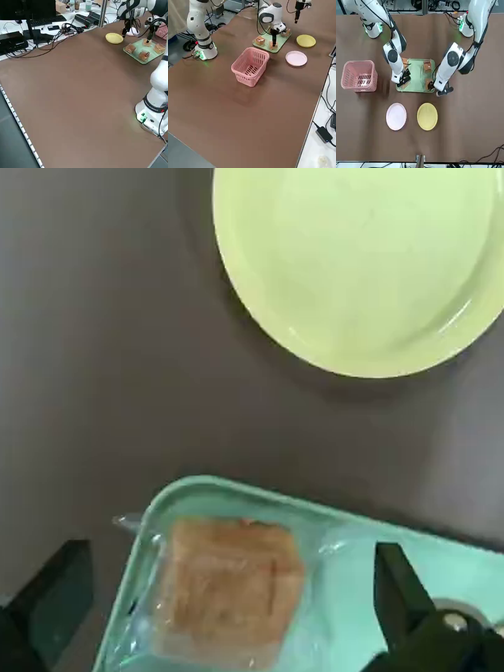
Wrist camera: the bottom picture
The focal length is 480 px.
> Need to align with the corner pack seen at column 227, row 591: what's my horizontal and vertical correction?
Just 11 millimeters to the left and 63 millimeters down.
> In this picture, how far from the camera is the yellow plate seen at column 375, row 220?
Depth: 267 millimeters.
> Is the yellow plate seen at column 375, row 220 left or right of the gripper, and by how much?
70 millimeters to the right or so.
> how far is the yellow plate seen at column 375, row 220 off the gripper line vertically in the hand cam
A correction of 132 millimeters up.
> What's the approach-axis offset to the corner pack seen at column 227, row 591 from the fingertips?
Around 84 millimeters to go.
